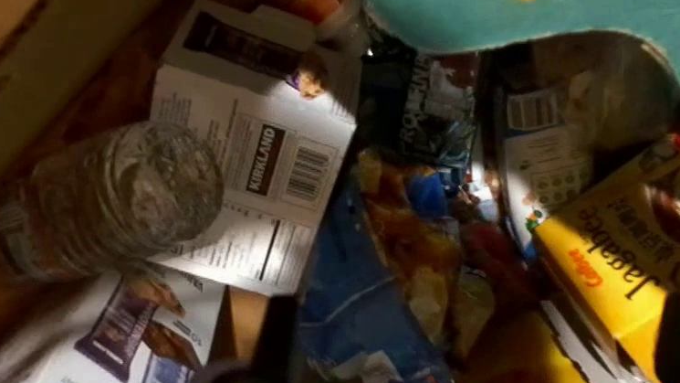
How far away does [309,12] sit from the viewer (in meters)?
0.412

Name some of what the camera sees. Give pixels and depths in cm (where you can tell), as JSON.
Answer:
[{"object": "yellow box", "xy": [638, 250], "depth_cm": 38.8}, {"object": "clear plastic bottle", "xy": [154, 186]}, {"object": "dark blue pack", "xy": [355, 296], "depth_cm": 38.3}]

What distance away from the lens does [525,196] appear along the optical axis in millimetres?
449

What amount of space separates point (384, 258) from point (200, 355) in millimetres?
143

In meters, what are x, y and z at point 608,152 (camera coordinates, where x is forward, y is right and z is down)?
(0.436, 0.174, -0.025)

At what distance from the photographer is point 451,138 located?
1.487ft

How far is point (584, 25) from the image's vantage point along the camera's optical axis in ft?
0.597

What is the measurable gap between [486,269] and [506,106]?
4.77 inches

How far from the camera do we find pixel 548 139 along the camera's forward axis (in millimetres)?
432

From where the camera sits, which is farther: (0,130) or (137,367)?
(137,367)

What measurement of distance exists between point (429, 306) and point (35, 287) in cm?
27.9

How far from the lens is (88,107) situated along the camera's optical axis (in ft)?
1.223

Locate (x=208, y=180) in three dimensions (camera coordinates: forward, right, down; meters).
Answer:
(0.361, -0.070, -0.006)

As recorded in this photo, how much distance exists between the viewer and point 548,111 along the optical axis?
0.422m

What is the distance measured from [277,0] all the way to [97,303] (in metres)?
0.208

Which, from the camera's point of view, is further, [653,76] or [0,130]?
[653,76]

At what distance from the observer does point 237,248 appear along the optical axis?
41.6cm

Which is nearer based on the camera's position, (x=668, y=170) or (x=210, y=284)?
(x=668, y=170)
